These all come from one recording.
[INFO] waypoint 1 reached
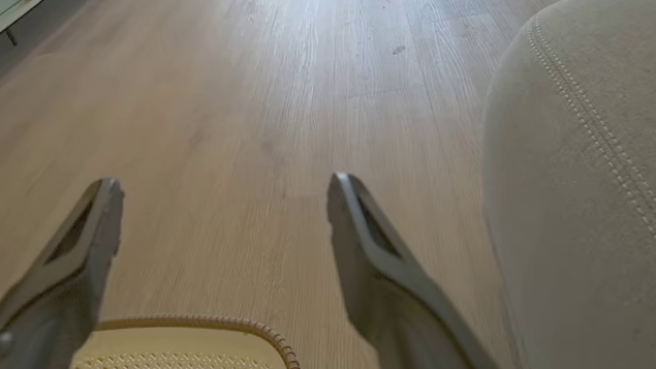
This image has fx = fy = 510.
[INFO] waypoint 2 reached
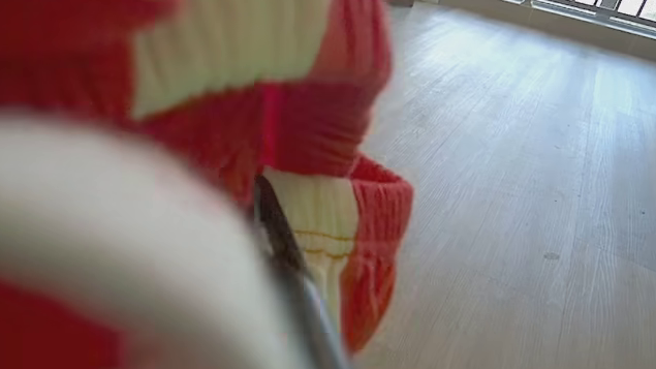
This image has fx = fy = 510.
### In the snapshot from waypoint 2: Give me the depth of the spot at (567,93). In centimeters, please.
221.7 centimeters.

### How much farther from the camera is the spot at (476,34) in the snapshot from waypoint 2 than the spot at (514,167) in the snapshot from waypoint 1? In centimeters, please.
240.8 centimeters.

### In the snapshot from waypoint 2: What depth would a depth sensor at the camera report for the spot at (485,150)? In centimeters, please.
154.9 centimeters.

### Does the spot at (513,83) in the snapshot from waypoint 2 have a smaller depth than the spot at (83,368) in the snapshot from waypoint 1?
No.

